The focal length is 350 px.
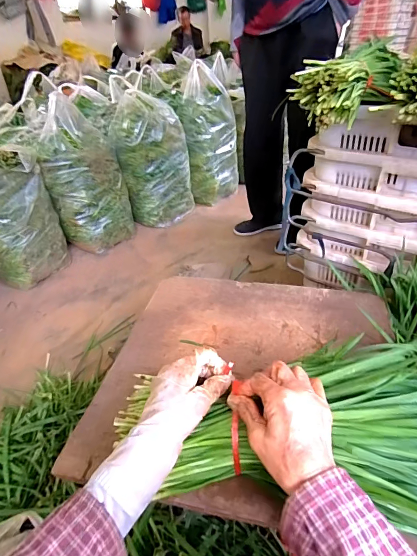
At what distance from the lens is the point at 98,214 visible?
1.445 meters

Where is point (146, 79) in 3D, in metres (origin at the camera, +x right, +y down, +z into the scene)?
(-0.370, -1.181, 2.084)

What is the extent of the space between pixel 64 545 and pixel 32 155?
46.78 inches

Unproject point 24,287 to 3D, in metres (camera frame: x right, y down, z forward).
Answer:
(-0.688, 0.034, 1.314)

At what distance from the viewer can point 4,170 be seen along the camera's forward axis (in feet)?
3.821

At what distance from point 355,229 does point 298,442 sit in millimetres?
570

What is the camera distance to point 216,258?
1467 mm

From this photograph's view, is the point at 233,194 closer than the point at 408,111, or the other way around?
the point at 408,111

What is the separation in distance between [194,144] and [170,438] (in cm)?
153.1

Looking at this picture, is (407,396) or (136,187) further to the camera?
(136,187)

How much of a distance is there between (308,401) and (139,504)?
0.180 m

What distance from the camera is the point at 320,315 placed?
0.618 metres

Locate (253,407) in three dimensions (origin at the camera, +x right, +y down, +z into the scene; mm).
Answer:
(46, 131, 354)

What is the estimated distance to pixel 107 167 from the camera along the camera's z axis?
57.47 inches

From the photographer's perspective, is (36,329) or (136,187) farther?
(136,187)

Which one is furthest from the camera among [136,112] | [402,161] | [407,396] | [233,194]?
[233,194]

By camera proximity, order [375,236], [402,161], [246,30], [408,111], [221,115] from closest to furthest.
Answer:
[408,111] < [402,161] < [375,236] < [246,30] < [221,115]

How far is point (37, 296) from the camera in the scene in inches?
51.08

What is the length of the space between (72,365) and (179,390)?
0.760m

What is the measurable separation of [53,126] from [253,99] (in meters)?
0.722

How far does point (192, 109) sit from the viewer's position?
159.8 cm

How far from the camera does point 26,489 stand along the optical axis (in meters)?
0.617

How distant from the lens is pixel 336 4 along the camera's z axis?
0.966m
